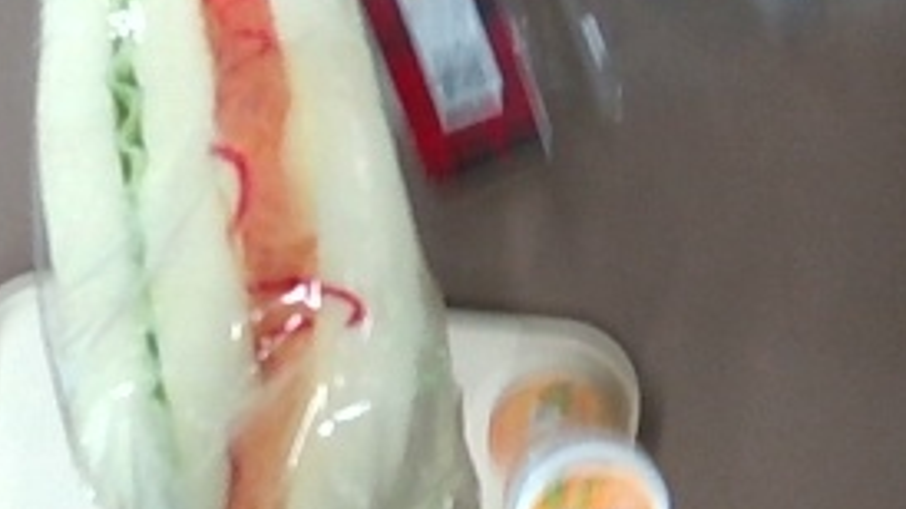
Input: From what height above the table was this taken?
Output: roughly 19.3 in
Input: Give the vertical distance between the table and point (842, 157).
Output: roughly 0.0 in
